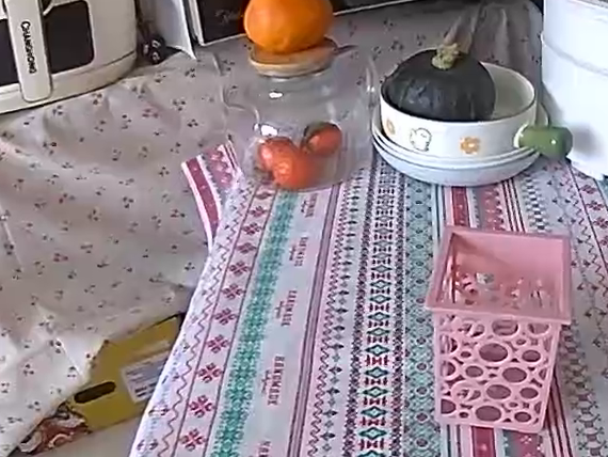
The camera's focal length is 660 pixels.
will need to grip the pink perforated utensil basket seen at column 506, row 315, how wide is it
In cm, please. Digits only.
6.8
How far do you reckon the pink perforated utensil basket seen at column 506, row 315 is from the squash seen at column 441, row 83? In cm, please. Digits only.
31.2
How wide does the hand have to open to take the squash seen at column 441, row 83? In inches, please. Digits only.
3.9
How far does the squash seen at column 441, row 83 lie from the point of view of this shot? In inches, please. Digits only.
22.4
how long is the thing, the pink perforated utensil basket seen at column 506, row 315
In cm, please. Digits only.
11.8
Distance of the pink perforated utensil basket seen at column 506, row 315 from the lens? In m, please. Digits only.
0.337
